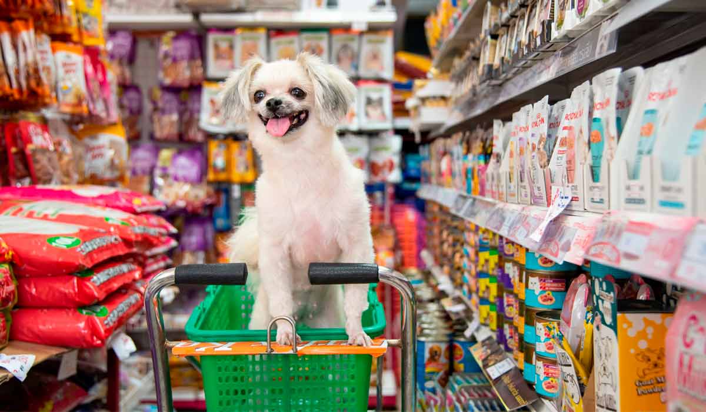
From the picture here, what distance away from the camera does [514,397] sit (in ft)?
5.11

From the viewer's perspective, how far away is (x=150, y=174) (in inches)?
180

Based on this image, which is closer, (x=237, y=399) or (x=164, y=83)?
(x=237, y=399)

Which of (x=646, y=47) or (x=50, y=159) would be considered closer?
(x=646, y=47)

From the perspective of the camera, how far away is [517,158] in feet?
5.56

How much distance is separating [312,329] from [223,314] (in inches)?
26.2

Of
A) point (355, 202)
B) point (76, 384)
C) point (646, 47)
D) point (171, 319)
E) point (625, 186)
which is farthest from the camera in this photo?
point (171, 319)

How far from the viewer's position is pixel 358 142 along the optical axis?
14.4 feet

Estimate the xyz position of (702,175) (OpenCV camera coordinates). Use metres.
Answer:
(0.48, -0.04, 0.75)

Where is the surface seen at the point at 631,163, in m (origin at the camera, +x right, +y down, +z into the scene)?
(0.49, -0.07, 0.97)

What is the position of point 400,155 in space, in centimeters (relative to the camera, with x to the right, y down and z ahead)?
(43, -46, 498)

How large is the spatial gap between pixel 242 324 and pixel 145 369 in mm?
1409

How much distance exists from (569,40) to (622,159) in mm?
543

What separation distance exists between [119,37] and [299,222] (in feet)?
11.6

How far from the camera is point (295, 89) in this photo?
1.80 m

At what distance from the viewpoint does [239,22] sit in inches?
167

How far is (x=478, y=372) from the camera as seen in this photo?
252 cm

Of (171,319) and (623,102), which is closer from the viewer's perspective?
(623,102)

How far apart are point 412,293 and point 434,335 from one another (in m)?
1.46

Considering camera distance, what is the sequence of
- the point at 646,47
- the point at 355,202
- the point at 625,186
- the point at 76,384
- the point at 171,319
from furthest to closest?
the point at 171,319
the point at 76,384
the point at 355,202
the point at 646,47
the point at 625,186

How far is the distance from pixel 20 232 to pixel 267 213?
837mm

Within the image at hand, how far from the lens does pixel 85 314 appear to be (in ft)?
6.06

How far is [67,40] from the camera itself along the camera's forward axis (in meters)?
2.81
